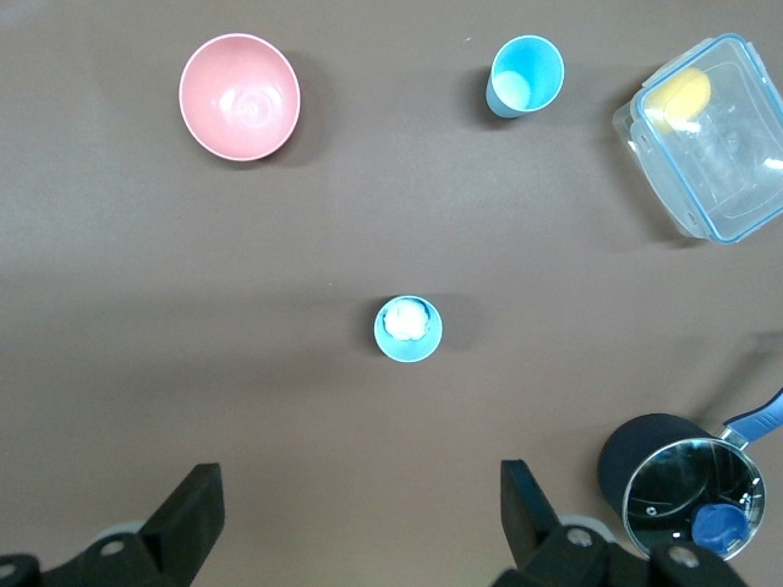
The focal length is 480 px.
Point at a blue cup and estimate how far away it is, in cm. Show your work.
Location: (529, 70)
Opposite edges: (524, 36), (524, 113)
Apparent size = 113 - 36 = 77 px
Actual size ≈ 8.4 cm
Depth = focal length * actual size / apparent size = 480 * 8.4 / 77 = 52.4 cm
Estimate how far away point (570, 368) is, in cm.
62.4
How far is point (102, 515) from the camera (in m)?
0.655
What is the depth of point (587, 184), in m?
0.587
